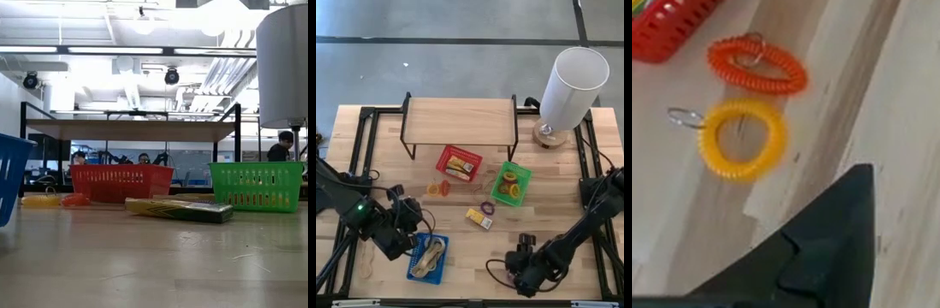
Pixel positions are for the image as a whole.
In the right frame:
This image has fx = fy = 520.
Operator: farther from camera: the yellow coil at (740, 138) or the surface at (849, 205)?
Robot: yellow coil at (740, 138)
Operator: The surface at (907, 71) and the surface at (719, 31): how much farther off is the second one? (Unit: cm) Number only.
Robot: 4.7
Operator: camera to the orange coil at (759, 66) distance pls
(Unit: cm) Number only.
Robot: 32.7
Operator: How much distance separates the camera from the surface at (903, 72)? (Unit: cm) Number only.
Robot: 29.7
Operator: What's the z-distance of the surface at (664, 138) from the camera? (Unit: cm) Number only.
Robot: 34.2
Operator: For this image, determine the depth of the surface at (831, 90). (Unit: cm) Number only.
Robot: 31.0
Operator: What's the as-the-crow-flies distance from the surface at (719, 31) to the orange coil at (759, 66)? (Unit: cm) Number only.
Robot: 4.0
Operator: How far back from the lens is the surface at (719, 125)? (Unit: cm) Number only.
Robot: 32.9
